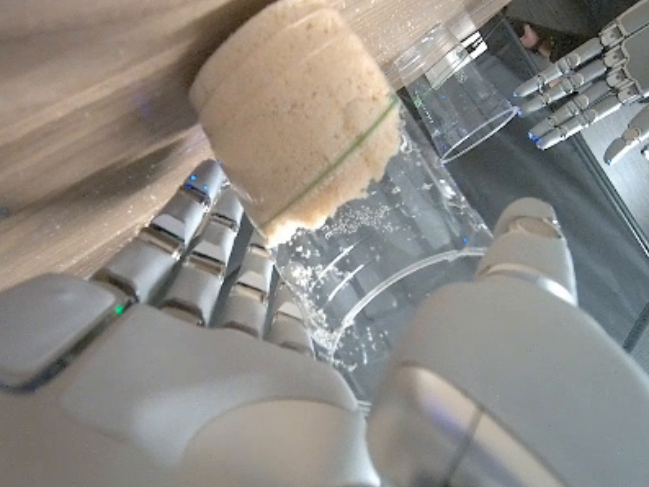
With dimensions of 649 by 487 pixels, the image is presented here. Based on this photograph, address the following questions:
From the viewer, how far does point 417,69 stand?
0.44m

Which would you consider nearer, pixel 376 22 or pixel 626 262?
pixel 376 22

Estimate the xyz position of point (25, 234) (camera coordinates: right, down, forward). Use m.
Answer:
(-0.122, -0.003, 0.135)

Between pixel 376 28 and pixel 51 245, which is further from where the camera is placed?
pixel 376 28

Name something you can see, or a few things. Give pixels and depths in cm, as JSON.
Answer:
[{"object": "empty cup", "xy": [460, 89], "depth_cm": 42.6}]

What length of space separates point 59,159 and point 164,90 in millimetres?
40

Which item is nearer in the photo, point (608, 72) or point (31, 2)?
point (31, 2)

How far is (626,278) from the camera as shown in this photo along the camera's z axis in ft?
3.50

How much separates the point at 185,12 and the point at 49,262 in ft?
0.53

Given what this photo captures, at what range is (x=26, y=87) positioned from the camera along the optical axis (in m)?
0.07

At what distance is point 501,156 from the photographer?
0.95 m

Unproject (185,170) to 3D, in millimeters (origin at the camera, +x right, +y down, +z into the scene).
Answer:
(-88, -42, 219)

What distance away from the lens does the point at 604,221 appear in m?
1.07

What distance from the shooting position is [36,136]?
91mm

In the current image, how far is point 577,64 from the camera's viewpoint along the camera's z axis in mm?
468

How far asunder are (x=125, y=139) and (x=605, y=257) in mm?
1226

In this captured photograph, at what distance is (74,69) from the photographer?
0.266 ft

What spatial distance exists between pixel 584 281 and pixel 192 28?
1.14 meters
